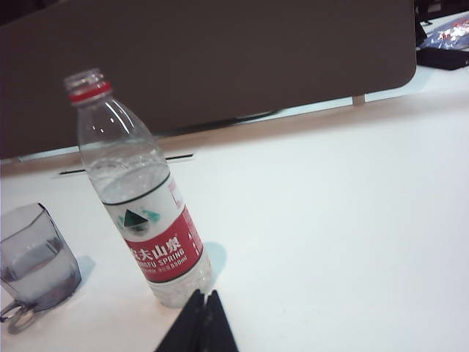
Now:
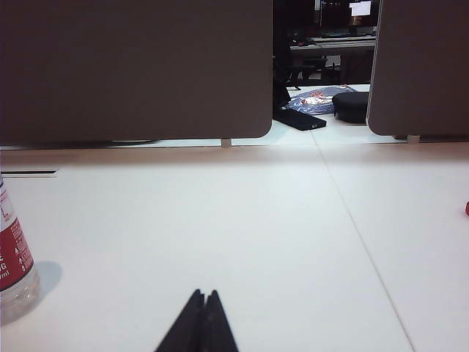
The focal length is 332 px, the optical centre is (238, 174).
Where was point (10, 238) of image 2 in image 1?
[184, 224]
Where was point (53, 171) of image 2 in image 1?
[191, 155]
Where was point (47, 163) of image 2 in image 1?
[185, 148]
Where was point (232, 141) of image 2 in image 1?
[366, 96]
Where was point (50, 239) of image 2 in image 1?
[206, 220]
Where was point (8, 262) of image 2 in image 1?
[185, 248]
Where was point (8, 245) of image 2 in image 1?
[183, 231]
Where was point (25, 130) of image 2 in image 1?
[160, 120]
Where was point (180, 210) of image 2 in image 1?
[328, 181]
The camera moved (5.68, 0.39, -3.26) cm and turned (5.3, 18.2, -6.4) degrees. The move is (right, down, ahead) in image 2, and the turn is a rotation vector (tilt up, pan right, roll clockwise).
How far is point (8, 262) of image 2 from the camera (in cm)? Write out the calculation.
In image 1: (185, 248)
Lens distortion: small
Corrected for the turn = (185, 248) rotated by (-5.3, -18.2, 6.4) degrees = (52, 278)
Shift in x = 52 − 8 = 44 px
Pixels from centre = 52 − 238 = -186 px
Depth = (focal length × move right − pixels from centre × move ahead) / shift = (332 × 5.68 − (-186) × (-3.26)) / 44 = (1885.76 − 606.36) / 44 = 1279.4 / 44 = 29.1 cm
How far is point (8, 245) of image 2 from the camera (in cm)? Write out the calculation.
In image 1: (183, 231)
Lens distortion: small
Corrected for the turn = (183, 231) rotated by (-5.3, -18.2, 6.4) degrees = (53, 258)
Shift in x = 53 − 8 = 45 px
Pixels from centre = 53 − 238 = -185 px
Depth = (focal length × move right − pixels from centre × move ahead) / shift = (332 × 5.68 − (-185) × (-3.26)) / 45 = (1885.76 − 603.1) / 45 = 1282.66 / 45 = 28.5 cm
